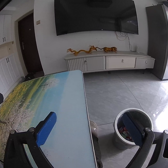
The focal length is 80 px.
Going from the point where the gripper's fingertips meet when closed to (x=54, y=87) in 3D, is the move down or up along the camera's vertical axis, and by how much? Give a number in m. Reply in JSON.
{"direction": "up", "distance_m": 0.029}

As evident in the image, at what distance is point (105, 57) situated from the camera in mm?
1191

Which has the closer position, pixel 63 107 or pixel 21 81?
pixel 63 107

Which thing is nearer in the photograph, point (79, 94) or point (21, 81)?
point (79, 94)

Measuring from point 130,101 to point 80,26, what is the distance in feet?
4.476

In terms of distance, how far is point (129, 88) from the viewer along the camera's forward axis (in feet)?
3.313

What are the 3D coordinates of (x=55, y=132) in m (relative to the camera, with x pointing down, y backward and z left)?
(0.130, -0.180, 0.083)

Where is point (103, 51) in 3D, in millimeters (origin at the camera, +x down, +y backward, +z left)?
(-591, -1316, -338)

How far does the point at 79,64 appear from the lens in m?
1.229

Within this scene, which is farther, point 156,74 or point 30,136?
point 156,74

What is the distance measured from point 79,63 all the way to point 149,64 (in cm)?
141.6

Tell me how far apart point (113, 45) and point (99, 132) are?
57.53 inches

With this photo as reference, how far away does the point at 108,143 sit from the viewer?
1.519 feet

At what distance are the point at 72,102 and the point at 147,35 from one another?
212.6cm

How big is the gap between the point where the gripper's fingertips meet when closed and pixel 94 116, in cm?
65.1

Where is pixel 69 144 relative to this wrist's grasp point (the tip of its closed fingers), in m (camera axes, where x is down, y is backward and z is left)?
(0.097, -0.024, 0.048)

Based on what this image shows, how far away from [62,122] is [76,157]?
0.109m

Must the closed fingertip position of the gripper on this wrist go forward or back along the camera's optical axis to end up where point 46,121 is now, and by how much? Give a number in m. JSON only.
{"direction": "back", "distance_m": 0.046}

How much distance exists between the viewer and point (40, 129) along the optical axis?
6.6cm

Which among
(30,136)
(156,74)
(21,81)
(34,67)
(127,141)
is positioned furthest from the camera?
(34,67)

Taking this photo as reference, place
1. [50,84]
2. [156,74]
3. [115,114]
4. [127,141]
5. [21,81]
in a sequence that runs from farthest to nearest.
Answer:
[21,81]
[156,74]
[115,114]
[50,84]
[127,141]

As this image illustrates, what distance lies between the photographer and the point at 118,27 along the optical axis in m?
1.091

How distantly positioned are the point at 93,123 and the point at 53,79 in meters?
0.456

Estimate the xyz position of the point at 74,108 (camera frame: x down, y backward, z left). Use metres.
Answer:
(0.079, -0.247, 0.031)

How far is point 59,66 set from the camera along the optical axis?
1534 mm

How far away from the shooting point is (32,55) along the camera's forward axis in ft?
6.333

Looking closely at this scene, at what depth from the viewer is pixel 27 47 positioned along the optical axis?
1780mm
